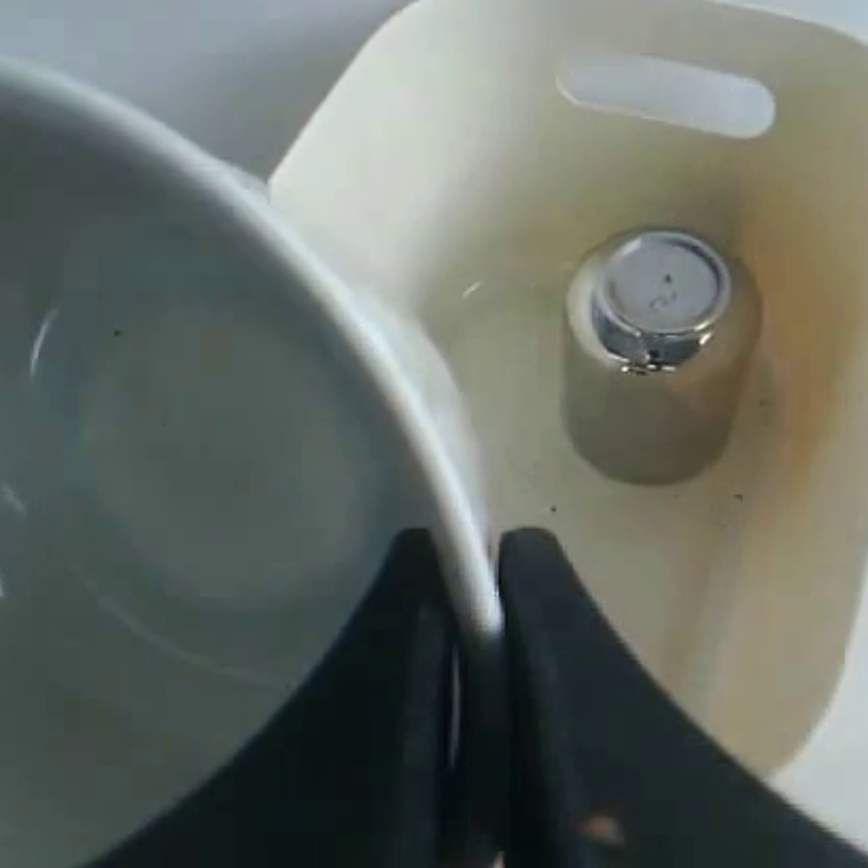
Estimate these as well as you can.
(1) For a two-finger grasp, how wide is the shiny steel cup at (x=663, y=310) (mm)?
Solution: 61
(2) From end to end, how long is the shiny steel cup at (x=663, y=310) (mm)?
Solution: 94
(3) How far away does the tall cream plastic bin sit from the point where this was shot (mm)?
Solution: 395
